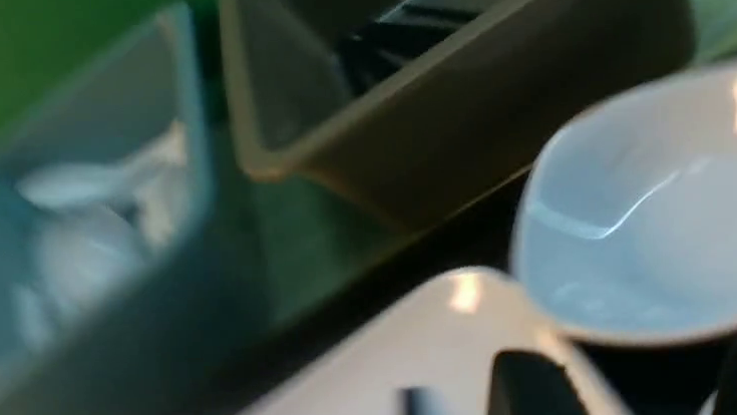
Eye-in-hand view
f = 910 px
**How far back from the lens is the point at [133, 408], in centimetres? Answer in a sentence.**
The estimated depth of the point at [133, 408] from the camera is 48.5 cm.

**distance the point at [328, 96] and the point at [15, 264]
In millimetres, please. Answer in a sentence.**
The point at [328, 96] and the point at [15, 264] are 254 mm apart.

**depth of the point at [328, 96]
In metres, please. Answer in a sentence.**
The depth of the point at [328, 96] is 0.542 m.

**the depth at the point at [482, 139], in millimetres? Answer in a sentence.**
From the viewpoint of this photo, the point at [482, 139] is 417 mm away.

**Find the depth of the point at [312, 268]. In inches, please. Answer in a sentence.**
The distance between the lens and the point at [312, 268] is 19.2 in.

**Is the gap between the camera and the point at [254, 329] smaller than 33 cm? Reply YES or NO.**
NO

